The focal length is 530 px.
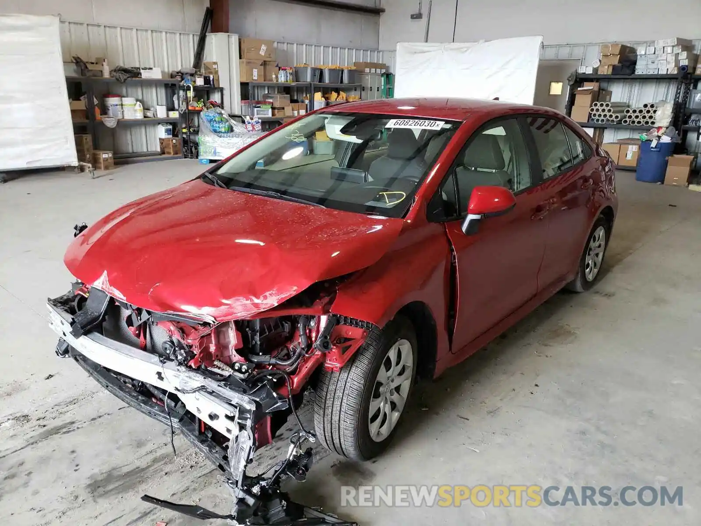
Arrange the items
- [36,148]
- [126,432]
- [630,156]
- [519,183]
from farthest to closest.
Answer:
1. [630,156]
2. [36,148]
3. [519,183]
4. [126,432]

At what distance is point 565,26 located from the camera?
10.9m

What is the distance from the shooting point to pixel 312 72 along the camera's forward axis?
39.0ft

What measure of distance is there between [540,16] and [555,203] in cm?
1008

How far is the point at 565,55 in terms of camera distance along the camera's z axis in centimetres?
1100

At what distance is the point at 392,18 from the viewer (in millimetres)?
14141

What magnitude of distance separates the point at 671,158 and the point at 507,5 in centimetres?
540

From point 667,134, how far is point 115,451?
371 inches

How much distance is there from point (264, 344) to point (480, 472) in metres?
1.04

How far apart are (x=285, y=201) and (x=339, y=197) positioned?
0.79ft

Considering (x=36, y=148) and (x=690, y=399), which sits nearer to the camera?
(x=690, y=399)

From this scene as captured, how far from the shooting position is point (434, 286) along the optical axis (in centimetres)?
215

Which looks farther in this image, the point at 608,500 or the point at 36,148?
the point at 36,148

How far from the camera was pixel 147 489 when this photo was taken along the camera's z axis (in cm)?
201

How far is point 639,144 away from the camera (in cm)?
949

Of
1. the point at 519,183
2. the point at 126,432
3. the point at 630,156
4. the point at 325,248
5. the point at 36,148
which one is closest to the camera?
the point at 325,248

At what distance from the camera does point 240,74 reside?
10547mm

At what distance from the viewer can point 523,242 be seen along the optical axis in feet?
8.87

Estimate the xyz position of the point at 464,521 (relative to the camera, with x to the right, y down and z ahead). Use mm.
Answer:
(414, 938, 1934)

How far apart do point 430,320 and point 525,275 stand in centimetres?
90

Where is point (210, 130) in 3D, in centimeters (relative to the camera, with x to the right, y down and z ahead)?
(-253, -238, 959)

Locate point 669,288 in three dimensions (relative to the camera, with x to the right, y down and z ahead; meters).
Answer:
(2.50, 0.20, 4.18)

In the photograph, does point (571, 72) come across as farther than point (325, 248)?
Yes
